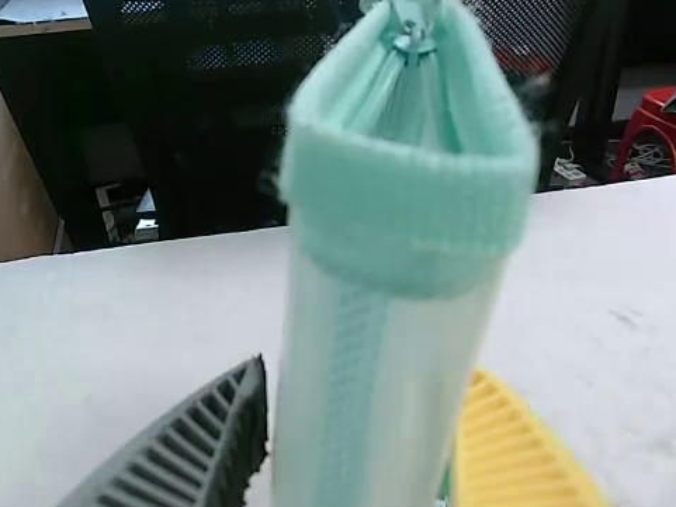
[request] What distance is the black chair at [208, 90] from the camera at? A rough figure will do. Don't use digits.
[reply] Fifty-three centimetres
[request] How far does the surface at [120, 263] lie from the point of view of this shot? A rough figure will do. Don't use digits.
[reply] Forty-five centimetres
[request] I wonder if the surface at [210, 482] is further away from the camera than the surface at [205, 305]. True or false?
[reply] False
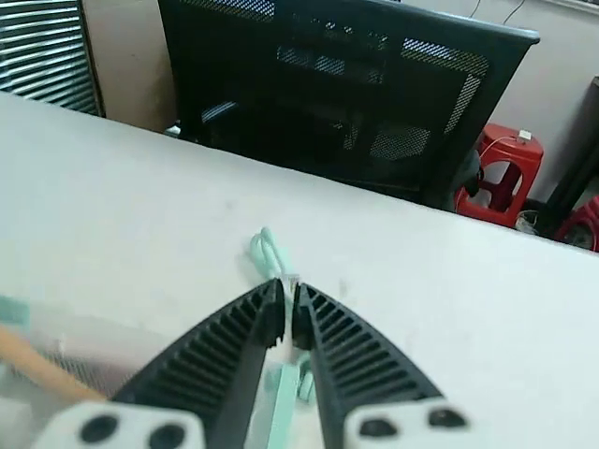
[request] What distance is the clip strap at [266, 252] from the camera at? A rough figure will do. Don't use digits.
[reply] Thirty-three centimetres
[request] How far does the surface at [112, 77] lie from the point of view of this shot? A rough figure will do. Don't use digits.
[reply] One hundred two centimetres
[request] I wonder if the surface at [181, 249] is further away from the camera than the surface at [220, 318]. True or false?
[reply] True
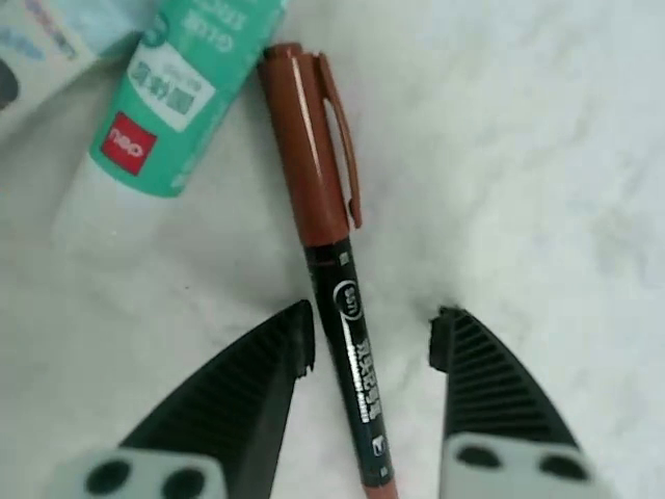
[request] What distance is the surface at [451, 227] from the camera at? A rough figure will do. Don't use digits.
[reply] Twelve centimetres
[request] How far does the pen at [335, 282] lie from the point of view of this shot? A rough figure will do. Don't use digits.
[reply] Twelve centimetres
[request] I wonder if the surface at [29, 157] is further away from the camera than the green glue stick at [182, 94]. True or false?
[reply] True
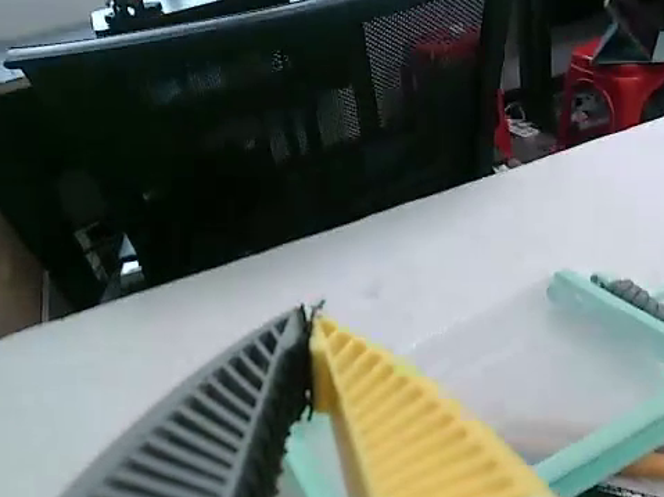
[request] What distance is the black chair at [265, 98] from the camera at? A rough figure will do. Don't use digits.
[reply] Fifty-five centimetres
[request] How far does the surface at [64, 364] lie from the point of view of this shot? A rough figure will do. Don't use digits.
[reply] Forty-seven centimetres
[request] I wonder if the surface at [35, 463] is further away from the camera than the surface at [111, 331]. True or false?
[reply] False
